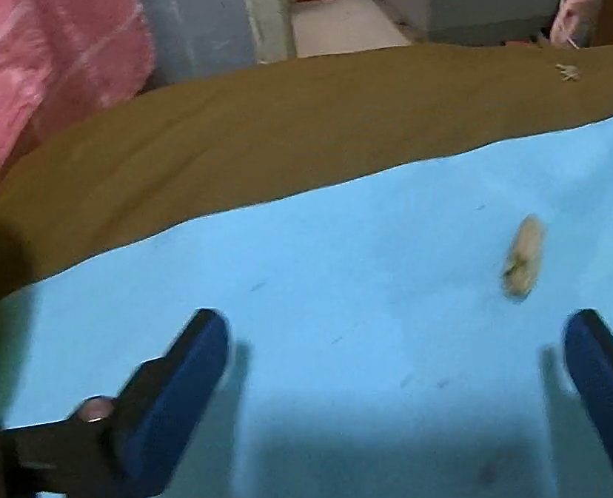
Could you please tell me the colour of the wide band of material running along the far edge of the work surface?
The wide band of material is brown.

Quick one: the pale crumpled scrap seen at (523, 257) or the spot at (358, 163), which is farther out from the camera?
The spot at (358, 163).

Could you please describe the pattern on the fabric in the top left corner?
The fabric has thin, pale lines running across it.

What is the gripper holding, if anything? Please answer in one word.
Nothing

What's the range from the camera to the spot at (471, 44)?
41.2 inches.

